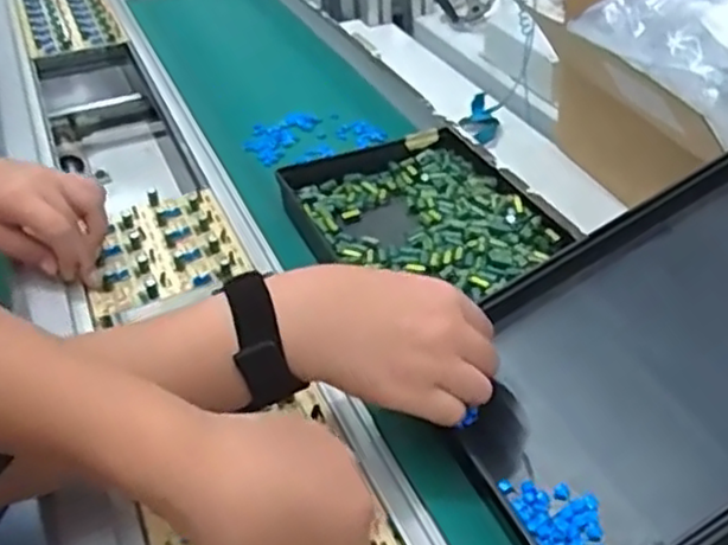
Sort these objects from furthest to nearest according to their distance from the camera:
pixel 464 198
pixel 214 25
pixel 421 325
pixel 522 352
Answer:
pixel 214 25
pixel 464 198
pixel 522 352
pixel 421 325

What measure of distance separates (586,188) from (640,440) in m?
0.487

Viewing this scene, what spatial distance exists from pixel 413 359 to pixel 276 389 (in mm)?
78

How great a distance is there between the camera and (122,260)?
66.0cm

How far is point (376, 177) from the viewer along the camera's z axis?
27.13 inches

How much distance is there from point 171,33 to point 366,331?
0.932 m

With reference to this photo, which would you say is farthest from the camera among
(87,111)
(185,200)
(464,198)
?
(87,111)

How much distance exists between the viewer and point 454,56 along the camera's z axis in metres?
1.257

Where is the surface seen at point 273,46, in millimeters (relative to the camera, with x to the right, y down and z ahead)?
(-138, -352, 1240)

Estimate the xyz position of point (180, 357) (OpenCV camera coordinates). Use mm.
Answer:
(-88, 40, 404)

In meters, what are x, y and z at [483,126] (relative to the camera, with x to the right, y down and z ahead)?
(0.153, -0.188, 1.006)

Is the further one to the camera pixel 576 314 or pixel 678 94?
pixel 678 94

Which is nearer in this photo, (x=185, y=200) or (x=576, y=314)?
(x=576, y=314)

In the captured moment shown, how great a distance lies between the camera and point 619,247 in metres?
0.533

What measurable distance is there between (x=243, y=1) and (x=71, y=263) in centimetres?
71.6

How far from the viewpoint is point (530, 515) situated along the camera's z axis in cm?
42.7

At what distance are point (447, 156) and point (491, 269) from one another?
0.502 feet

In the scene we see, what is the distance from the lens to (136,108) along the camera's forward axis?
106.3cm

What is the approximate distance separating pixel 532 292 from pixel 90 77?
0.958 meters

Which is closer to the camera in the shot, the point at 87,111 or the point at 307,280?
the point at 307,280

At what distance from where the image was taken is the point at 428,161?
0.694 m

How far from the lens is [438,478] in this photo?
0.448 m

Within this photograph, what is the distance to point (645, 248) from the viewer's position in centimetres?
52.8
